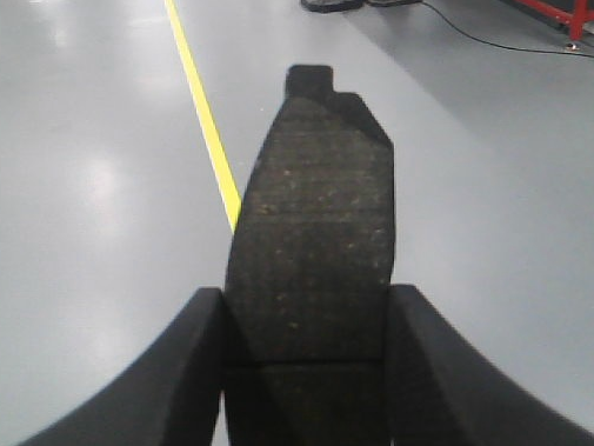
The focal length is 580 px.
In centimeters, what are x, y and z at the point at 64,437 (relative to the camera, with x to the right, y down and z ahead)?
(-2.8, 2.5, 7.3)

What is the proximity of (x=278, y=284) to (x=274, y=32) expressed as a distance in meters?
3.29

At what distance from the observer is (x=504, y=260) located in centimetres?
162.7

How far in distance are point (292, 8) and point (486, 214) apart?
2275 millimetres

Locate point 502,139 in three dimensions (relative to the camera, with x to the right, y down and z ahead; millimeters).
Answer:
(776, -315, 2165)

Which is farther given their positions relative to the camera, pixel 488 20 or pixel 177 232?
pixel 488 20

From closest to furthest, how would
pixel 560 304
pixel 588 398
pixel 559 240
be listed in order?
pixel 588 398 < pixel 560 304 < pixel 559 240

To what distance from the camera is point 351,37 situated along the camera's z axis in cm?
312.1

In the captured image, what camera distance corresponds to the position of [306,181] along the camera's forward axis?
127mm

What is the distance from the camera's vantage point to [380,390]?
11.6 centimetres

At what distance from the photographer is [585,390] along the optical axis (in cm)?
128.3

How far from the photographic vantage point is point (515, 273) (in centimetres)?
158.4

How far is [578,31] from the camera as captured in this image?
275.4 cm

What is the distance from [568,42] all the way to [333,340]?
10.318 feet

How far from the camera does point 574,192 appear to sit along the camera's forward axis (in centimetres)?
186.6

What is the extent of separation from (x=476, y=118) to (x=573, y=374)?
1252mm

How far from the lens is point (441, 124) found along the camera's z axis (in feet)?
7.50

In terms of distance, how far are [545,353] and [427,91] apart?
146.7cm

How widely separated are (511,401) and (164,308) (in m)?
1.51

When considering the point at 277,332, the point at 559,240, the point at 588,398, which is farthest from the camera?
the point at 559,240

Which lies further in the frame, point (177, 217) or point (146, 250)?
point (177, 217)

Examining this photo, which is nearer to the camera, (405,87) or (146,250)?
(146,250)

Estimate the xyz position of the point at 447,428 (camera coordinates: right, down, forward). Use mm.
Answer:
(20, 27, 79)
